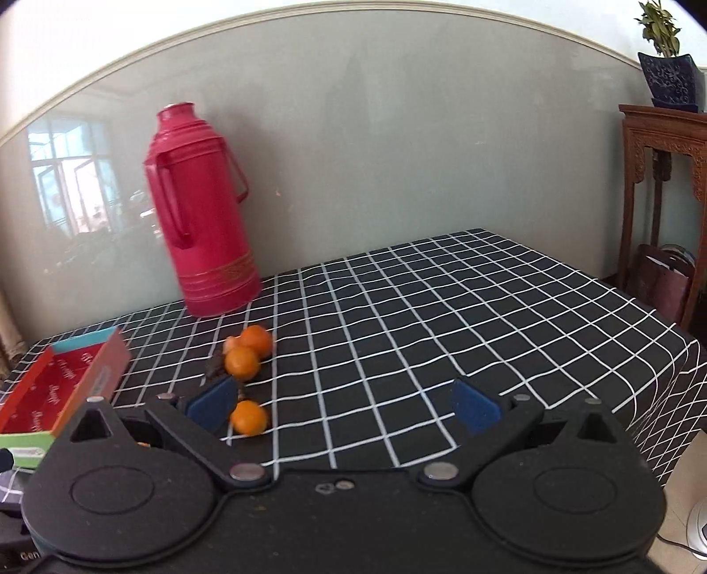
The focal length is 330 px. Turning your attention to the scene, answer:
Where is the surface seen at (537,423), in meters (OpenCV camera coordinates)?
(0.052, 0.033, 0.073)

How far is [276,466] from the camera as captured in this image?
23.3 centimetres

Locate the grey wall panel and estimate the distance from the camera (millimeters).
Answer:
(397, 154), 606 millimeters

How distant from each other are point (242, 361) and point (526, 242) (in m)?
0.73

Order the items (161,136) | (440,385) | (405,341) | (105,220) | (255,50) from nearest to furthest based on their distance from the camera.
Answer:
(440,385), (405,341), (161,136), (255,50), (105,220)

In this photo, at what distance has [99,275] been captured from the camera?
0.57 meters

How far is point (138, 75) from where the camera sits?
1.442 ft

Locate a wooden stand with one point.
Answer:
[661,165]

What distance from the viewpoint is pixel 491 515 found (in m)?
0.04

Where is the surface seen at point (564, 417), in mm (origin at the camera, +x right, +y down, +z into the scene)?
(61, 33, 72)

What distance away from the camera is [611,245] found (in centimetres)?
81.2

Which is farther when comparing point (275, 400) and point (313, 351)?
point (313, 351)

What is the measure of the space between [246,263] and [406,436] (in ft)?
1.30

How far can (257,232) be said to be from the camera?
24.23 inches

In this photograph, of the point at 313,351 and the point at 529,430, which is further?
the point at 313,351

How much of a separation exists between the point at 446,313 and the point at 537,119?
0.62 metres

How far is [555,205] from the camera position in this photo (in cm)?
71.6

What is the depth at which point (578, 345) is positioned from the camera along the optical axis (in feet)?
0.93

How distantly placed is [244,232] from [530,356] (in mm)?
461
